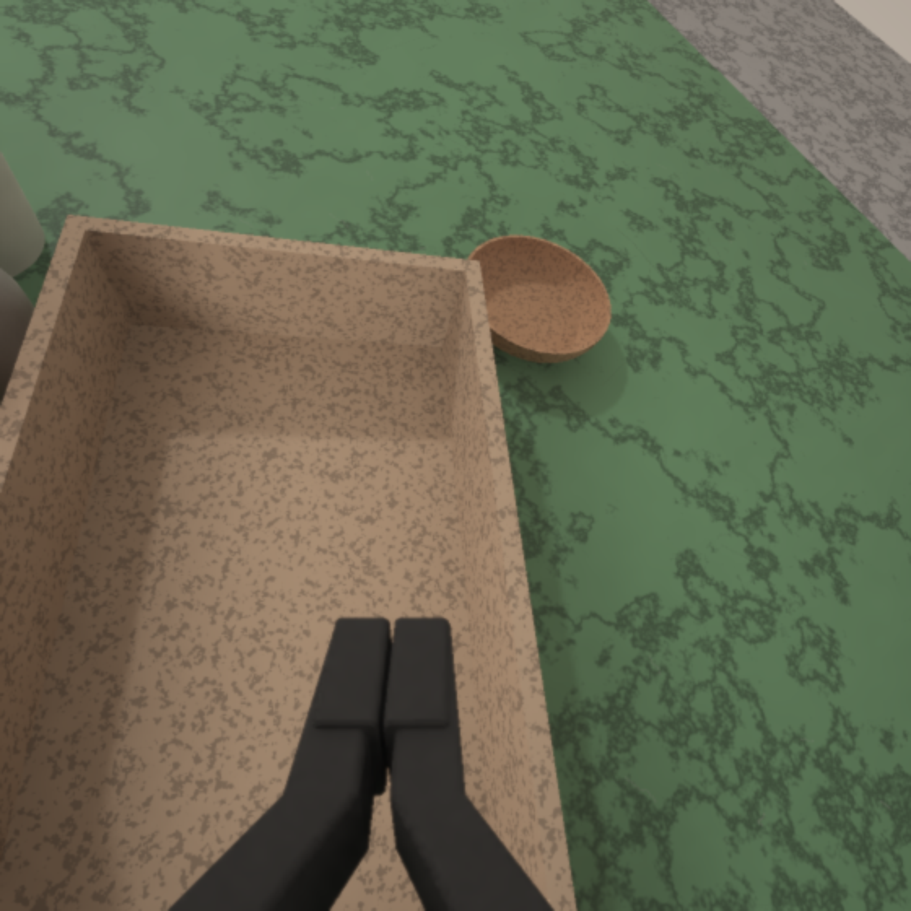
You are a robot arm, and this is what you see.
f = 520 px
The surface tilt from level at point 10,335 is 77°.
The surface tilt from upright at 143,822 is 90°.
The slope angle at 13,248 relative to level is 89°.
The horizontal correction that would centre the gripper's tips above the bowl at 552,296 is 21.3 cm.
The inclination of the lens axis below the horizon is 60°.
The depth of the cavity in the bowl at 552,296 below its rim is 1.8 cm.
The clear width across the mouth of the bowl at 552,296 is 8.1 cm.
